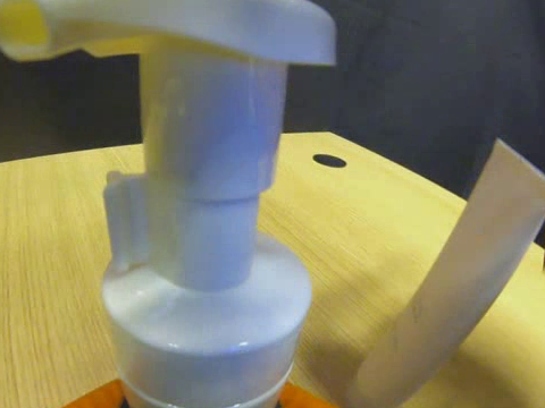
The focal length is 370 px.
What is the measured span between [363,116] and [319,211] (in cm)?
39.5

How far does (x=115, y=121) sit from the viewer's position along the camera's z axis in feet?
1.463

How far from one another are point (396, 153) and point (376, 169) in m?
0.318

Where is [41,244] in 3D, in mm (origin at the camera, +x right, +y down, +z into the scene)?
(-195, 37, 261)

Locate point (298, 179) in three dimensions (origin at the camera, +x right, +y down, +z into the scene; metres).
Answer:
(0.033, -0.036, 0.465)

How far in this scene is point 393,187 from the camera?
509mm

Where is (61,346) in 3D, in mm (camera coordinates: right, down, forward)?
(-127, 100, 180)

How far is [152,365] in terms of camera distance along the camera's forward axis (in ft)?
0.227

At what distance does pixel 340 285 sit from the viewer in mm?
290

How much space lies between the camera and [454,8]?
2.082 feet

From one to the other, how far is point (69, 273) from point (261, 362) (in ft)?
0.734

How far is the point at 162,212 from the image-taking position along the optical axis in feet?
0.226

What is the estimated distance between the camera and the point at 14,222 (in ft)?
0.914

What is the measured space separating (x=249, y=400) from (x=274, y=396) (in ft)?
0.041

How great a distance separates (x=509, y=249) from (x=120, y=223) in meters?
0.135

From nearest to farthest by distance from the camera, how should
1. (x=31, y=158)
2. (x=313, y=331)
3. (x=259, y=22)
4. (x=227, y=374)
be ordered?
(x=259, y=22), (x=227, y=374), (x=313, y=331), (x=31, y=158)

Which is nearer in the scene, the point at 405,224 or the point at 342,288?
the point at 342,288

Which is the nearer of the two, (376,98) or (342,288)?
(342,288)

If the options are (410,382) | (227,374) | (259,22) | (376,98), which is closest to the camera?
(259,22)

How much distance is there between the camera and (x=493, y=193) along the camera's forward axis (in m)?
0.123

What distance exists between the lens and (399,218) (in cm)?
42.4

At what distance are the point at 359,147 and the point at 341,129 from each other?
7.2 cm

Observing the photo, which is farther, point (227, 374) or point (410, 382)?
point (410, 382)
